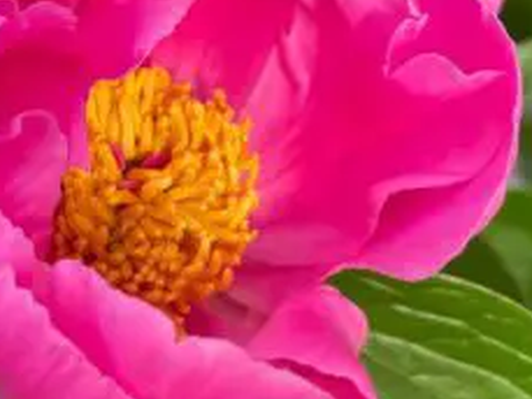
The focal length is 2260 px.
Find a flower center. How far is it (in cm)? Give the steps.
Location: (159, 191)
Endpoints: (154, 68), (173, 318)
Apparent span = √((173 - 154)² + (318 - 68)²) = 251 px
Actual span ≈ 3.9 cm
Distance from the camera = focal length · actual span / apparent span = 2260 · 3.9 / 251 = 35.1 cm
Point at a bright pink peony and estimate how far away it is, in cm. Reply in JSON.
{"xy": [170, 179], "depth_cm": 34.8}
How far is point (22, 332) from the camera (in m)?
0.30
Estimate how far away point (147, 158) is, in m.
0.36
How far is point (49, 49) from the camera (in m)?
0.34
